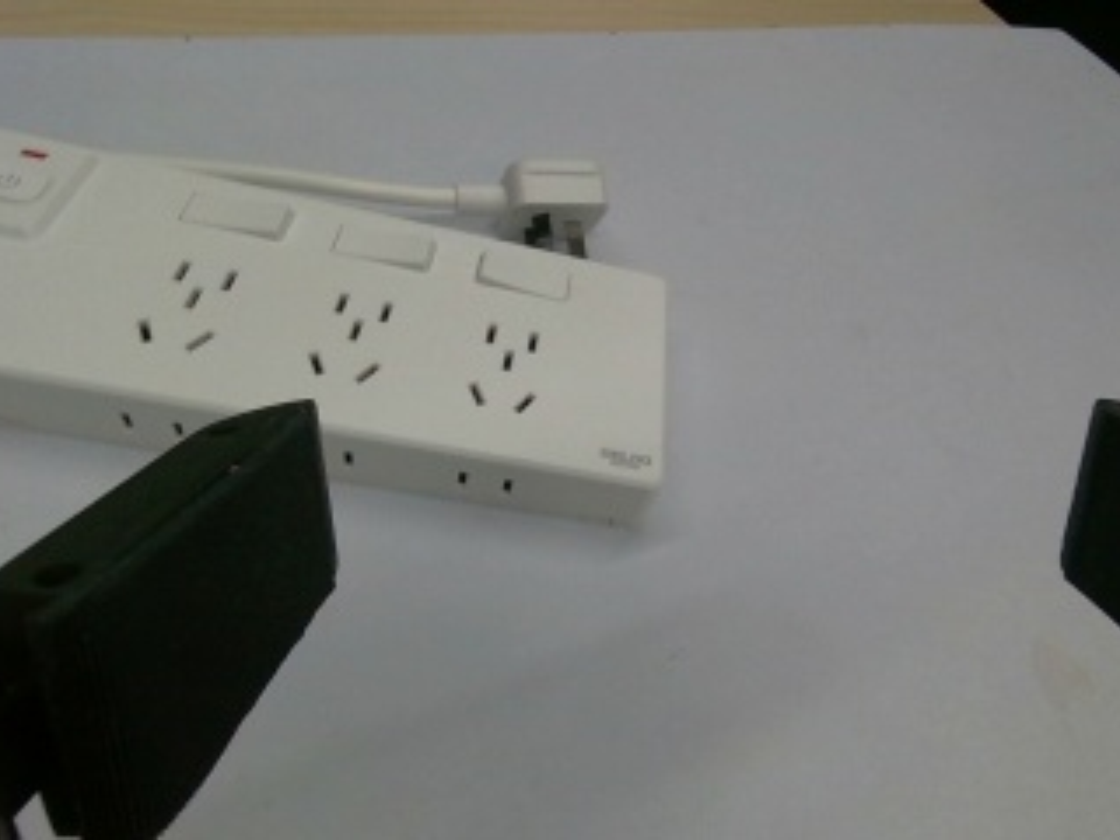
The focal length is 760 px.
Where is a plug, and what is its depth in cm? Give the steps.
Position in the image: (551, 187)
Edges: (505, 210), (603, 210)
Size in the image = 603 - 505 = 98 px
Real size ≈ 3.5 cm
Distance from the camera = focal length × real size / size in the image = 760 × 3.5 / 98 = 27.1 cm
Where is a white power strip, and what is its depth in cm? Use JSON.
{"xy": [145, 299], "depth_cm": 20.6}
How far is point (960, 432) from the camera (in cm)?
29.2
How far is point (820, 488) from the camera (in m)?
0.259
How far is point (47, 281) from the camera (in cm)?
20.2
